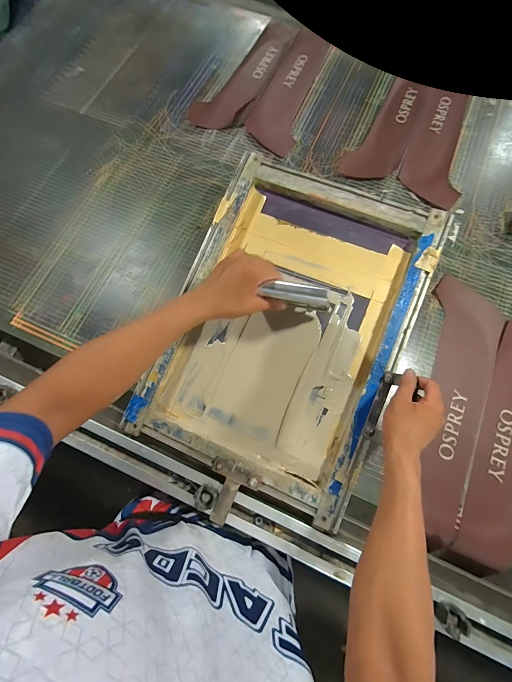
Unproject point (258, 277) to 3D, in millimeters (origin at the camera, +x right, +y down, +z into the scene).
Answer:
(4, -86, 397)

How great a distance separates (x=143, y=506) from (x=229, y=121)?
34.43 inches

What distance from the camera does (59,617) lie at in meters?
0.18

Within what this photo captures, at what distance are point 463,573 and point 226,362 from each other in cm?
52.0

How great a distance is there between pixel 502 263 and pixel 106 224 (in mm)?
855

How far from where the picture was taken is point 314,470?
48.2cm

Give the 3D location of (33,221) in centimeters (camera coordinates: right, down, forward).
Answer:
(-52.2, -28.1, 67.9)

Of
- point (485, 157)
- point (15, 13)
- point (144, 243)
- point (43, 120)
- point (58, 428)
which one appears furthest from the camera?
point (15, 13)

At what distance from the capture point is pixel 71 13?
911mm

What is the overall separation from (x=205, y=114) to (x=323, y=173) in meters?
0.34

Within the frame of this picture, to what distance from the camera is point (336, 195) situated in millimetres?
528

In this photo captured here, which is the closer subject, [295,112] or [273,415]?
[273,415]

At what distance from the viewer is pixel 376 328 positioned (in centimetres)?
50.6

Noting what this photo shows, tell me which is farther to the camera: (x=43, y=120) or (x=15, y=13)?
(x=15, y=13)

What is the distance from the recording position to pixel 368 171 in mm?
679

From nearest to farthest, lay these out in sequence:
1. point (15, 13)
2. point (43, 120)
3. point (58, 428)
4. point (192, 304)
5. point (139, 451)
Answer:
point (58, 428) < point (192, 304) < point (139, 451) < point (43, 120) < point (15, 13)

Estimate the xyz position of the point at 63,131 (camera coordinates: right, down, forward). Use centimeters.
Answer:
(-47.6, -51.9, 71.7)

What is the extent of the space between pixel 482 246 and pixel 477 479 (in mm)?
469

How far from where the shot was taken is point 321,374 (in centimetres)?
50.1

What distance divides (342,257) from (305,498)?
1.368ft

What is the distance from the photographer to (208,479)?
0.48 meters

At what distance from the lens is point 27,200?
0.65 metres

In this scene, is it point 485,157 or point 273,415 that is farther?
point 485,157
